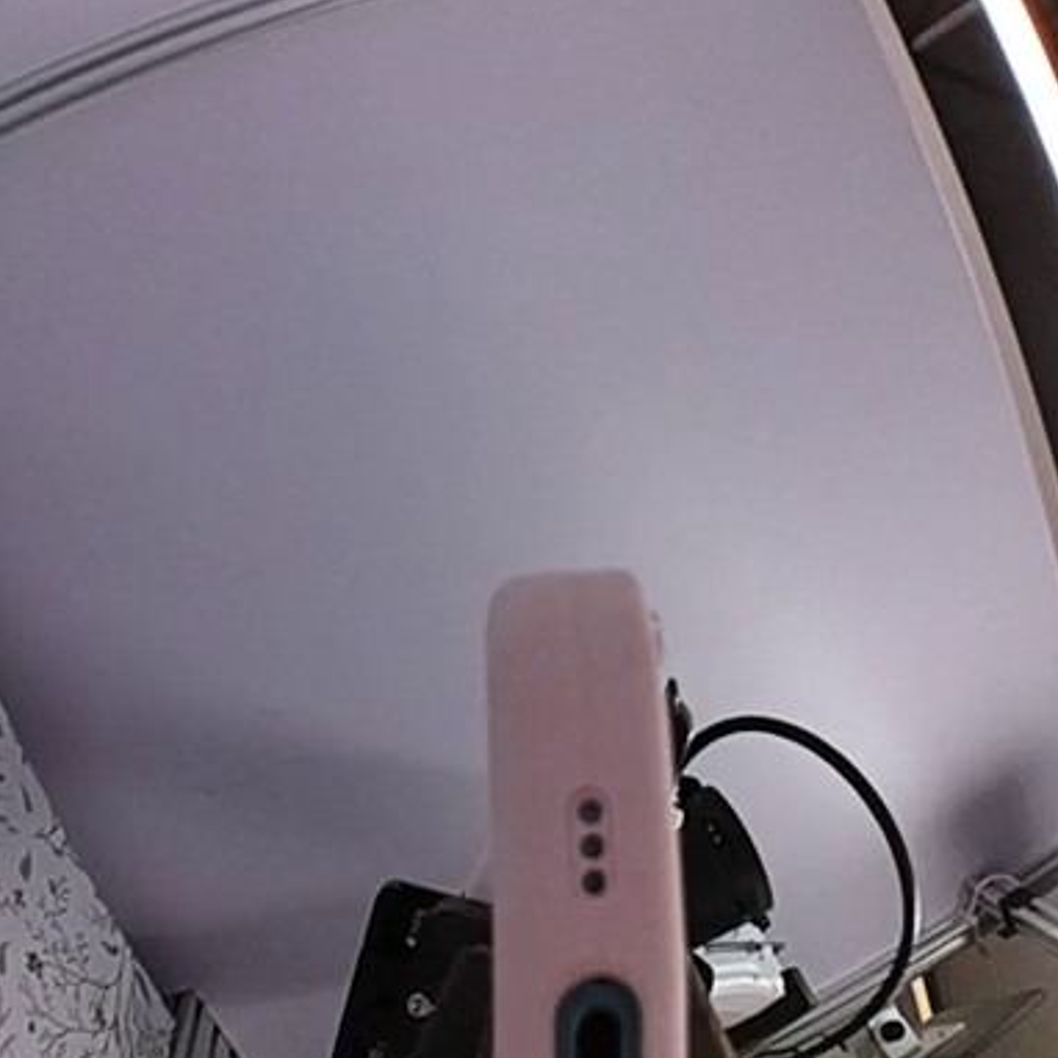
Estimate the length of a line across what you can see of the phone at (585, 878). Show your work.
True size ≈ 1.2 cm
Opposite edges: (492, 880), (678, 878)
Apparent size = √((678 − 492)² + (880 − 878)²) = 186 px
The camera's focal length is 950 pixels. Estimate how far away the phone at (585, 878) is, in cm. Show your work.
Distance from the camera = focal length × true size / apparent size = 950 × 1.2 / 186 = 6.1 cm
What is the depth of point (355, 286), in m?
0.708
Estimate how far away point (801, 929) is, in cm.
83.1
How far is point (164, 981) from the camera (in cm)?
68.5
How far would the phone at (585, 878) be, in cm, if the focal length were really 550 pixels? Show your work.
Distance from the camera = focal length × true size / apparent size = 550 × 1.2 / 186 = 3.5 cm
